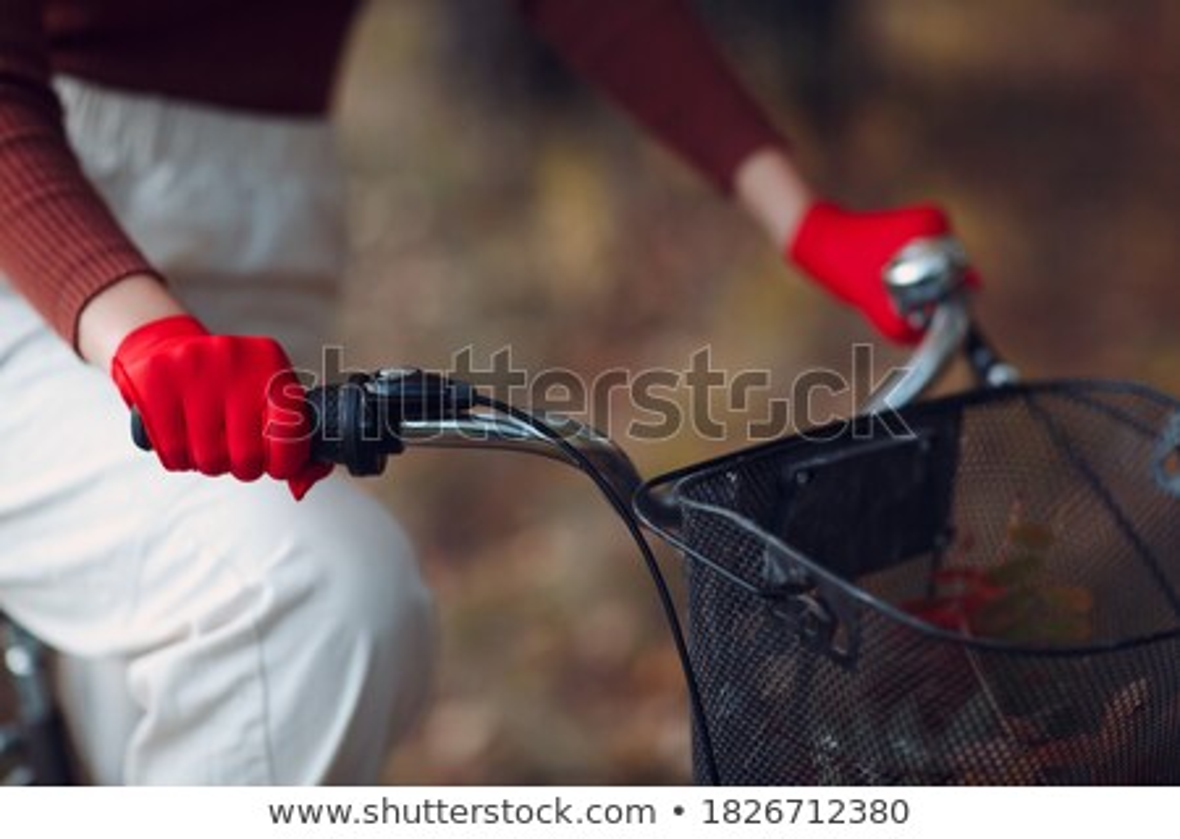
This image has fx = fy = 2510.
Q1. Test: the red glove @ column 218, row 402 width greater than 4.3 centimeters? Return a boolean.
A1. True

Q2. Give the 3D distance separating the bicycle handlebar @ column 457, row 405 and the red glove @ column 218, row 402. Measure in cm.
A2. Around 13 centimeters.

Q3. The bicycle handlebar @ column 457, row 405 — depth, in cm?
A3. Around 135 centimeters.

Q4. Checking: how far is the red glove @ column 218, row 402 from my camera right now, in cm?
A4. Around 133 centimeters.

